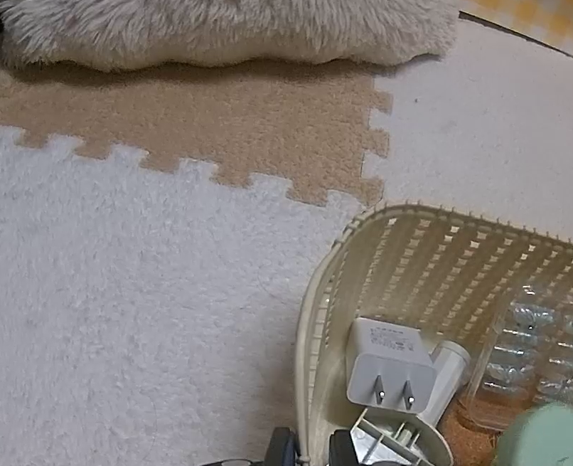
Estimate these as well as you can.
From where the picture was taken, the spot at pixel (464,157) is about 36.8 centimetres away.
The depth at the spot at pixel (239,385) is 25.0 centimetres.
Relative to the camera, the spot at pixel (129,441) sits at a depth of 22.6 centimetres.
As the crow flies, the spot at pixel (27,43) to the spot at pixel (97,57) is 5.4 centimetres.
Along the camera's viewing axis, the spot at pixel (27,43) is 32.7 centimetres out.
